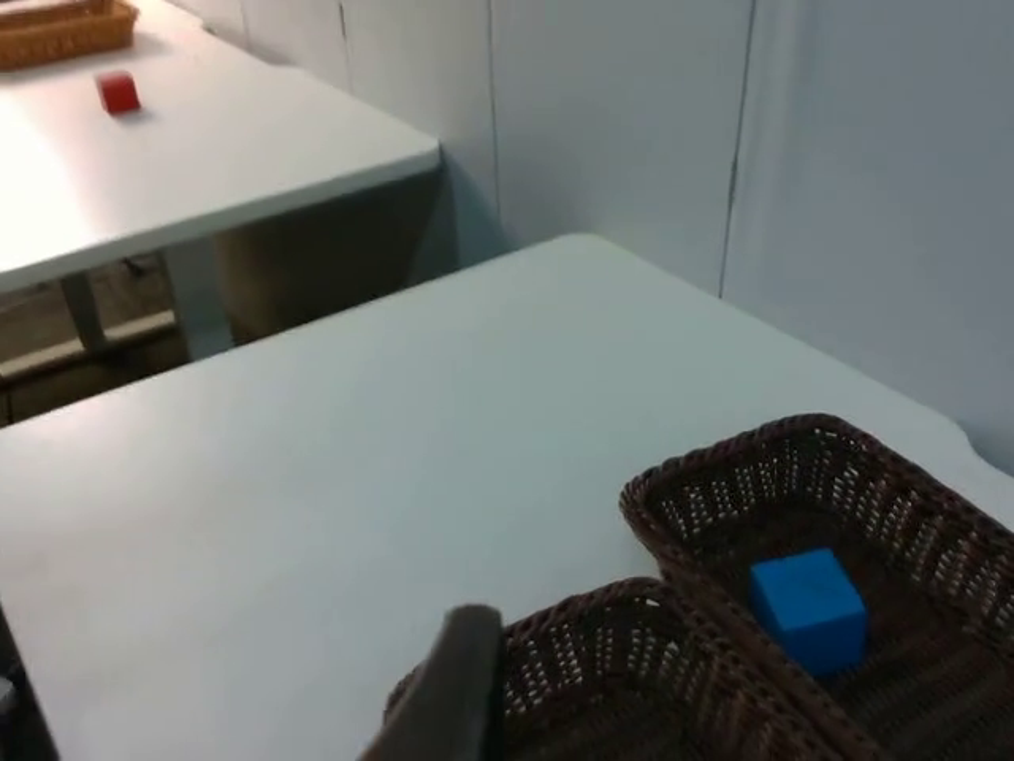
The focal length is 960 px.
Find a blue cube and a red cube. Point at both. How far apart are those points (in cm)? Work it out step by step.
Blue cube: at (804, 601), depth ≈ 56.0 cm
Red cube: at (118, 87), depth ≈ 139.8 cm
Difference in the image plane ≈ 92.4 cm
Depth difference = 139.8 - 56.0 = 83.8 cm
Distance = √(difference in the image plane² + depth difference²) = √(92.4² + 83.8²) = 124.7 cm
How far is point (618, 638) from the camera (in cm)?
57.6
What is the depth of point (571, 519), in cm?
71.8
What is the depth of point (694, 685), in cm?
55.3
